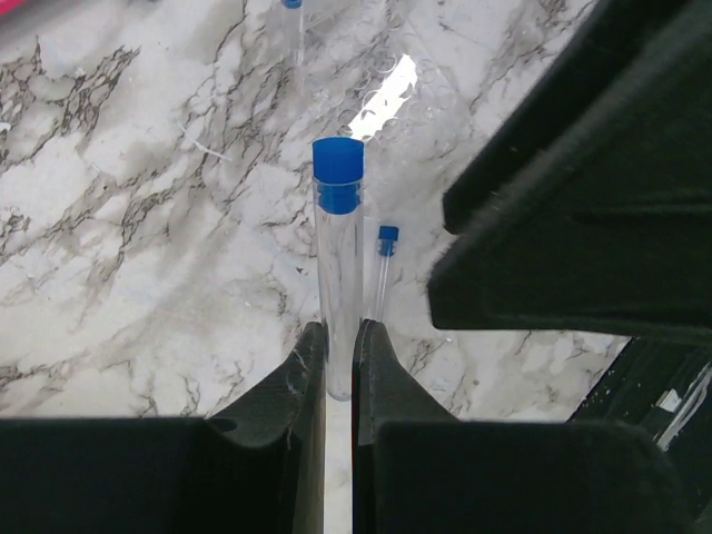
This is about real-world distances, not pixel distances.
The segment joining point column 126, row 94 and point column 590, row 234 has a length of 30.2cm.
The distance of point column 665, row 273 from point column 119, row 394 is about 30.1cm.
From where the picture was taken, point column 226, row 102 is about 31.0cm away.
